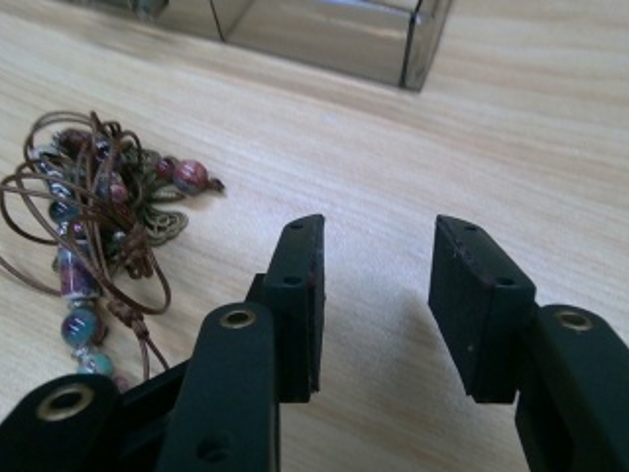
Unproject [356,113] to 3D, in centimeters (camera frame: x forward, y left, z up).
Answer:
(14.9, -1.5, 4.3)

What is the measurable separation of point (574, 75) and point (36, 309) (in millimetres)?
194

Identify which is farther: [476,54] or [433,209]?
[476,54]

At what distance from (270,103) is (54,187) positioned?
0.073 meters

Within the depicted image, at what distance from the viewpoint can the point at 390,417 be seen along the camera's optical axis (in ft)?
0.341

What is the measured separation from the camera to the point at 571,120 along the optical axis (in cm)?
14.3

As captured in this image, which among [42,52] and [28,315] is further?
[42,52]

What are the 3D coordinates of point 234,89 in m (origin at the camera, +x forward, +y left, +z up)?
(0.157, 0.029, 0.053)

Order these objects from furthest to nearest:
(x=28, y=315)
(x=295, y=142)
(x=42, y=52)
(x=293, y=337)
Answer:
(x=42, y=52)
(x=295, y=142)
(x=28, y=315)
(x=293, y=337)

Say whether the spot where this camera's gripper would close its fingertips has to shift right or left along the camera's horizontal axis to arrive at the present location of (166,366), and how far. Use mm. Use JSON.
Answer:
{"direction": "left", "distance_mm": 54}

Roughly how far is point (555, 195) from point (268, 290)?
0.105 meters

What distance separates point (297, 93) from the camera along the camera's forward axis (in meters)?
0.155

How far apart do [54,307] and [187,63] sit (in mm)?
98

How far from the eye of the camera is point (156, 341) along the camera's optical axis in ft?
0.383

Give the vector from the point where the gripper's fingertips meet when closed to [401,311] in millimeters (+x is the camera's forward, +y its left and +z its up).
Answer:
(5, -8, -14)

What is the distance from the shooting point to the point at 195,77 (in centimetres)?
16.1

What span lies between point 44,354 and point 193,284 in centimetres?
4.1

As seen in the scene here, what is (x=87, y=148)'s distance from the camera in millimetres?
122

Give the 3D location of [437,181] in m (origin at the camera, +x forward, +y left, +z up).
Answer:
(0.135, -0.039, 0.017)

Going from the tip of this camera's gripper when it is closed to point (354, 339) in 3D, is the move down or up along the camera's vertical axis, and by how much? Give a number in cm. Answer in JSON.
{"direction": "down", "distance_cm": 2.1}

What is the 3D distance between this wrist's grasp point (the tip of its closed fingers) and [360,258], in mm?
13

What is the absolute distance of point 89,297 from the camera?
0.114 meters

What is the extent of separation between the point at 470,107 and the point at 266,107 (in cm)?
7.3

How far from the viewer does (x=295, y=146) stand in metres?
0.144

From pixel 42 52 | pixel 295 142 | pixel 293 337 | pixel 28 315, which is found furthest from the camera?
pixel 42 52

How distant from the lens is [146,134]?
0.150 metres

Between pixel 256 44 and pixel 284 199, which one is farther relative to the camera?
pixel 256 44
